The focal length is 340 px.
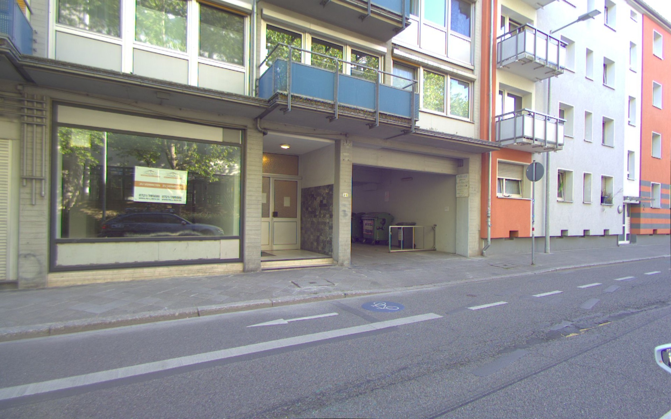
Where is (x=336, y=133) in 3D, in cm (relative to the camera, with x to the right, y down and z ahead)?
(-3, -208, 944)

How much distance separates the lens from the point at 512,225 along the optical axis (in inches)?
517

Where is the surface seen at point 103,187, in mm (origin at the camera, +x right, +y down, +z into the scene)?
(-12008, -1216, 17648)

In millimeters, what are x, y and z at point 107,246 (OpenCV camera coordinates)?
(-4612, 660, 6875)

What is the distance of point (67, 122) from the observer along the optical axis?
656cm

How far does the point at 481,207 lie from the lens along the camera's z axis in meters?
12.3

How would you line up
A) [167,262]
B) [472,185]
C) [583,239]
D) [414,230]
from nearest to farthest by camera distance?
[167,262], [472,185], [414,230], [583,239]

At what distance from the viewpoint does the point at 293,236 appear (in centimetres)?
1147

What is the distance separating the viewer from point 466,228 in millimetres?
12106

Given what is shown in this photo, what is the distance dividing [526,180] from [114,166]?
1861cm

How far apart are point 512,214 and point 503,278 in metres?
5.57

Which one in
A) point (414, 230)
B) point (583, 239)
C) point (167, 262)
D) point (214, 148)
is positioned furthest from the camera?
point (583, 239)

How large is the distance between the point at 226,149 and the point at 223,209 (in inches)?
62.0

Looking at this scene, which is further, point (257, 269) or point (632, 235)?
point (632, 235)

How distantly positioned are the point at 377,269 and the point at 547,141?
902 centimetres

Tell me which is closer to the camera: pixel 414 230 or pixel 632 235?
pixel 414 230

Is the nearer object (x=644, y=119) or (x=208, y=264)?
(x=208, y=264)

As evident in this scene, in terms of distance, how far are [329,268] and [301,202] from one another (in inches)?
130

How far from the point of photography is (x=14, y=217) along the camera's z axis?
613cm

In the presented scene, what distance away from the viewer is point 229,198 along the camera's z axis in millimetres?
8816

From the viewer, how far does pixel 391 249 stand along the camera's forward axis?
41.8 feet

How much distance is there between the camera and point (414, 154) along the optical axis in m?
11.6

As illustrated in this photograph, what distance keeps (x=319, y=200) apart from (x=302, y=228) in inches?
63.9
